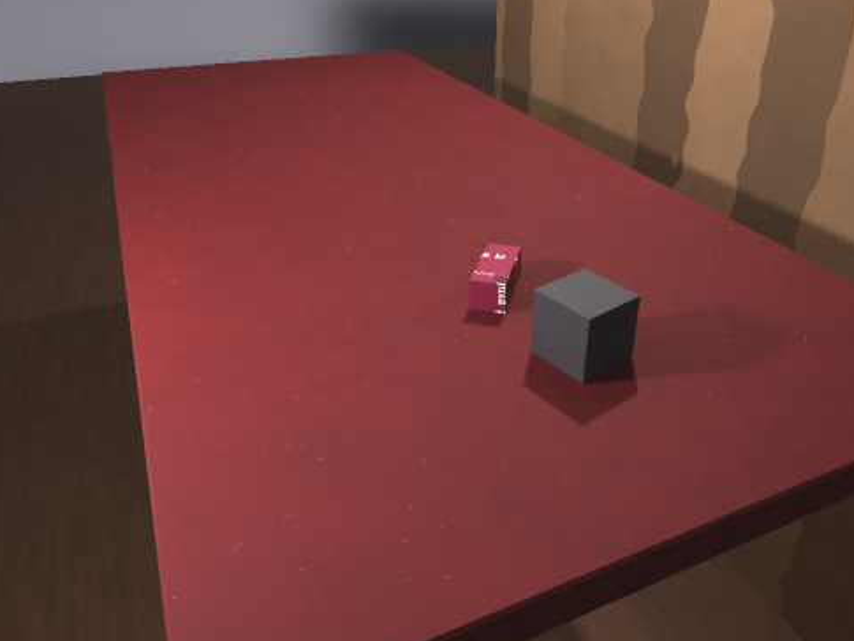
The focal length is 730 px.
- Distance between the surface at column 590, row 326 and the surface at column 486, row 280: 0.115m
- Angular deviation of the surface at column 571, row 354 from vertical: 0°
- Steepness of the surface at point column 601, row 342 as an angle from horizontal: 90°
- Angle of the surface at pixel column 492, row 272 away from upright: 90°
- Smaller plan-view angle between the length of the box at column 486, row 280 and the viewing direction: 17°
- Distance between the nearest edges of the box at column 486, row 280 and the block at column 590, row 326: 0.049m
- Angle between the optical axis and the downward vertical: 58°
